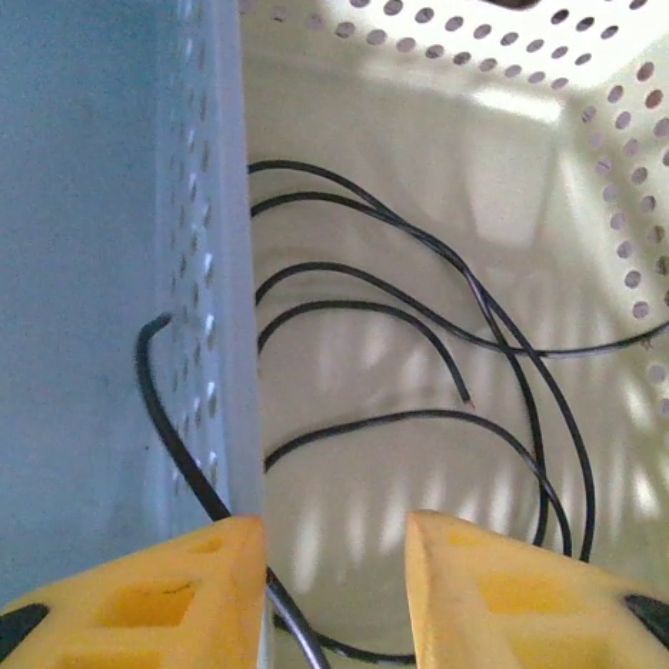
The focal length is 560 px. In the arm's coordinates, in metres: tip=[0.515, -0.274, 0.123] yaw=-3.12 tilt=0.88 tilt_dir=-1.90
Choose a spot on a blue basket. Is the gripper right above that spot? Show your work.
Blue basket: at (6, 280)
Spot straight below the gripper: (221, 545)
Gap right in the picture ~ -0.072 m
Gap up in the picture ~ 0.077 m
Picture right, in the arm's axes = (cos(yaw), sin(yaw)) = (cos(-3.12), sin(-3.12)) = (-1.000, -0.022)
Picture up, in the arm's axes = (-sin(yaw), cos(yaw)) = (0.022, -1.000)
Move = gap right * picture right + gap up * picture up = -0.072 * (-1.000, -0.022) + 0.077 * (0.022, -1.000) = (0.074, -0.075) m
Goal = tip + move = (0.515, -0.274) + (0.074, -0.075) = (0.589, -0.349) m
Distance to move = sqrt(0.074**2 + (-0.075)**2) = 0.105 m
Lined up (within 0.02 m)? 0.105 >= 0.02, so no
